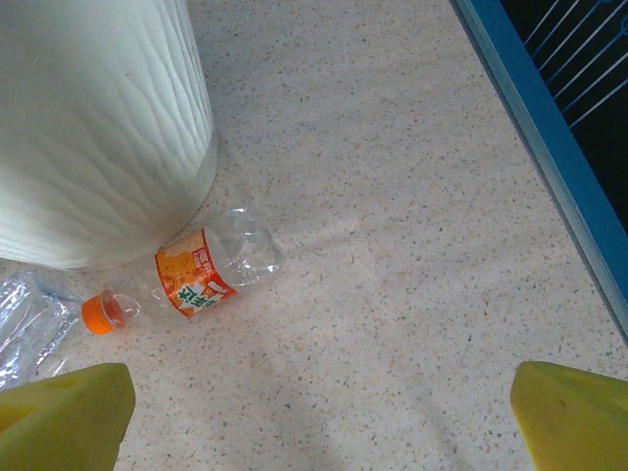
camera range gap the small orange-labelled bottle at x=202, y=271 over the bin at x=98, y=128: 9.9 centimetres.
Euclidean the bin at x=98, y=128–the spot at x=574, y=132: 43.0 centimetres.
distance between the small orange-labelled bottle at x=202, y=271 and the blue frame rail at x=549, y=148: 36.8 centimetres.
